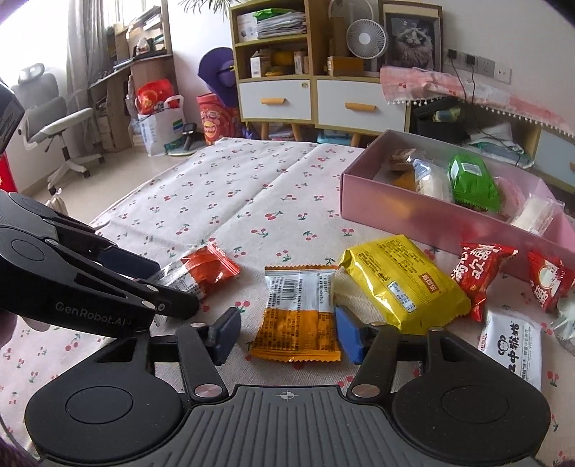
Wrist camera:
[INFO] 3D dist the surface at (345, 63) to the surface at (207, 107) (inches): 31
[INFO] range to the surface at (191, 247) (inches): 9
[INFO] d(the surface at (199, 43), the surface at (484, 341)) (inches): 74
[INFO] the surface at (199, 43) depth (from camera) (inches): 49
[INFO] the surface at (207, 107) or the surface at (151, 277) in front: surface at (151, 277)
